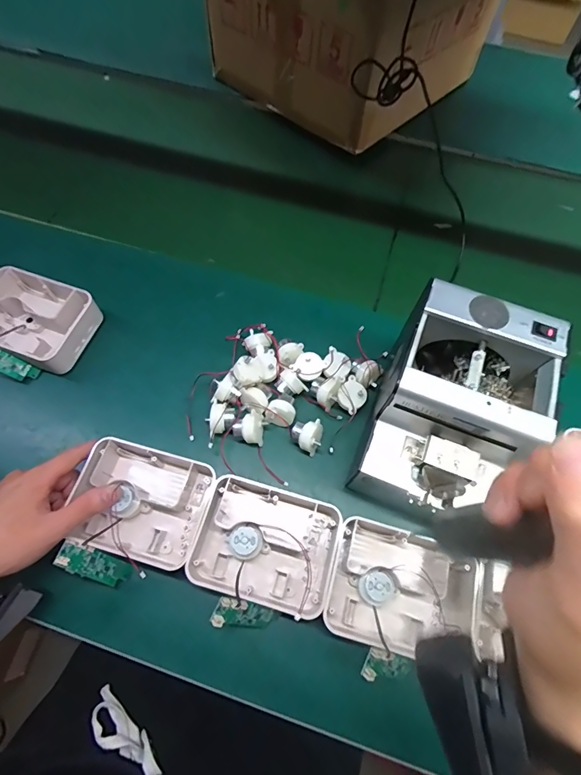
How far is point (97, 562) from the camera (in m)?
0.35
